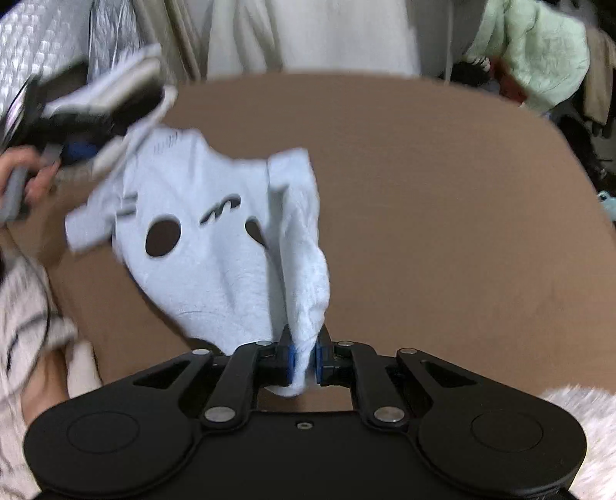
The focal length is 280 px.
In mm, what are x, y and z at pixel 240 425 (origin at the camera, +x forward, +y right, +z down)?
(55, -13, 34)

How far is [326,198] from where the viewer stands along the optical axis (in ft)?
1.141

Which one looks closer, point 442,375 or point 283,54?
point 442,375

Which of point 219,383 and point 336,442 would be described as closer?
point 336,442

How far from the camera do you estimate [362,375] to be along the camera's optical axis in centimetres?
7.5

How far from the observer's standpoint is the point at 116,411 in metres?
0.050

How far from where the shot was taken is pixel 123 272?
308 millimetres

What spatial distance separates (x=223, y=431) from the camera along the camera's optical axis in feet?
0.171

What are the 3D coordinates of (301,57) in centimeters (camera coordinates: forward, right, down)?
(78.6, -0.4, -71.2)

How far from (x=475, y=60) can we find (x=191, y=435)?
4.296 ft

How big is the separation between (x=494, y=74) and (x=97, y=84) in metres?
1.315

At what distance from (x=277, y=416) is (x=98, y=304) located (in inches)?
13.34

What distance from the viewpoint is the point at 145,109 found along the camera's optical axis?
0.590m

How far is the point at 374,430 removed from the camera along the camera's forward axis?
5.2cm

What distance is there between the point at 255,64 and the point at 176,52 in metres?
0.642

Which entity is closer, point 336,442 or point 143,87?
point 336,442

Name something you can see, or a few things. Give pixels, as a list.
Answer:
- pale blue T-shirt [216, 246]
- brown table [424, 192]

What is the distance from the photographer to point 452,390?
0.062 meters
